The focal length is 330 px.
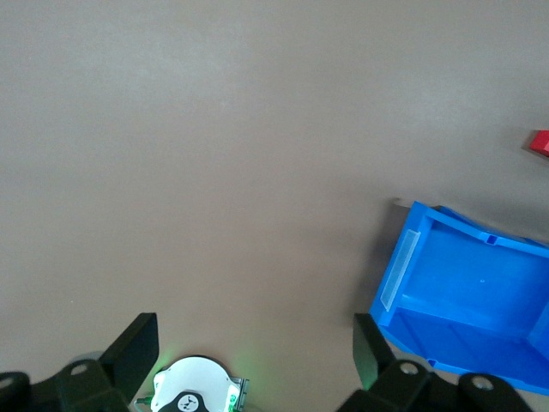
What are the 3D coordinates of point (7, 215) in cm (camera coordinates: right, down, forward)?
(-50.1, 1.1, 61.2)

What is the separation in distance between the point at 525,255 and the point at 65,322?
2.985ft

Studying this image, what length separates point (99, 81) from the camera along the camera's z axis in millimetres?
552

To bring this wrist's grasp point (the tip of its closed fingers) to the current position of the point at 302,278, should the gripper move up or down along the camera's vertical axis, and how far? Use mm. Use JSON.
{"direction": "down", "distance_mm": 69}

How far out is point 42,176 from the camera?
23.35 inches

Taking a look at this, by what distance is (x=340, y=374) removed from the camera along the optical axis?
0.69 m

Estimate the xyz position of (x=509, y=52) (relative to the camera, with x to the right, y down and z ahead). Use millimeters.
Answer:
(377, -255, 536)

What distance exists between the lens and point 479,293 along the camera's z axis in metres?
0.65

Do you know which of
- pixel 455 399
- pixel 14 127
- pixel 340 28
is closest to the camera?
pixel 455 399

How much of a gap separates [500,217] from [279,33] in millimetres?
508

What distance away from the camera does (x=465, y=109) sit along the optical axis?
1.830ft

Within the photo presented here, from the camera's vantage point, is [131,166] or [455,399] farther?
[131,166]

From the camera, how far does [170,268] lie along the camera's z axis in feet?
2.08

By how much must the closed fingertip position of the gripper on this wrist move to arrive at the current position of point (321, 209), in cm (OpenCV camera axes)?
(9.0, -6.4, 43.9)

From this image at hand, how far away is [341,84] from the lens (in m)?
0.55

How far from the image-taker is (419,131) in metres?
0.57

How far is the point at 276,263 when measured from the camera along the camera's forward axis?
2.064 feet

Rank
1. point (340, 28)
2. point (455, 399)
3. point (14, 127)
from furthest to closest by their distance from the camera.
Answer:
point (14, 127), point (340, 28), point (455, 399)

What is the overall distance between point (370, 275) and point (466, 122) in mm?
319

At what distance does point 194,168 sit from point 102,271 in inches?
10.85

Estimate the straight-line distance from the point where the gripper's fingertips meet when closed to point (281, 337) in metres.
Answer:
0.54

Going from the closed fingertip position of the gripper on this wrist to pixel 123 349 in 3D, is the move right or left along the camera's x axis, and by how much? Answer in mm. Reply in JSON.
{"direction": "left", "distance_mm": 45}

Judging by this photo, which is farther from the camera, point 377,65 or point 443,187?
point 443,187

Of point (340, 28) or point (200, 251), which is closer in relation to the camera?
point (340, 28)

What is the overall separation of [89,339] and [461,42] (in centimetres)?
88.0

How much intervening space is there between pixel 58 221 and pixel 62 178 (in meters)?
0.08

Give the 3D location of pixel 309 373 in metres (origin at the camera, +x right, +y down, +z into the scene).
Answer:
(0.067, 0.342, 0.690)
